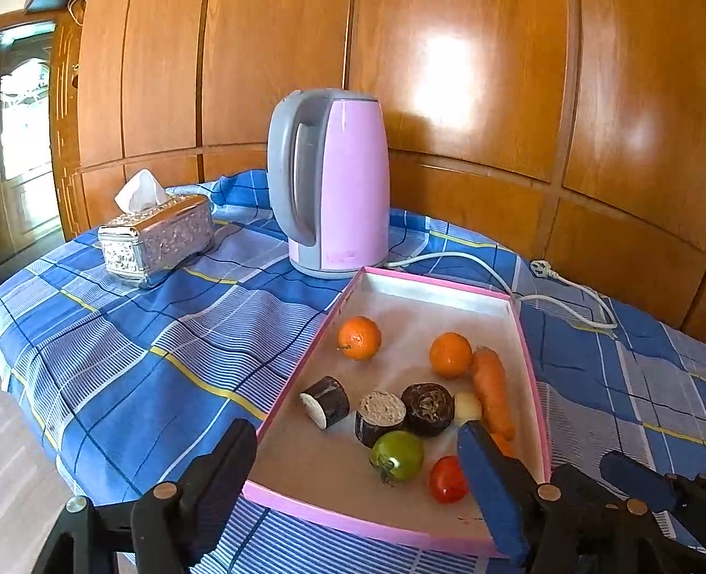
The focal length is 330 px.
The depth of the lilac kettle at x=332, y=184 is 37 cm.
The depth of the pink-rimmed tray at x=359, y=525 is 14 cm.
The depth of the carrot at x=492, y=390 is 23 cm.
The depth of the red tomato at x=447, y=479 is 17 cm.
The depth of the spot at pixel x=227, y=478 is 8 cm.
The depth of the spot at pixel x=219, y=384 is 25 cm.
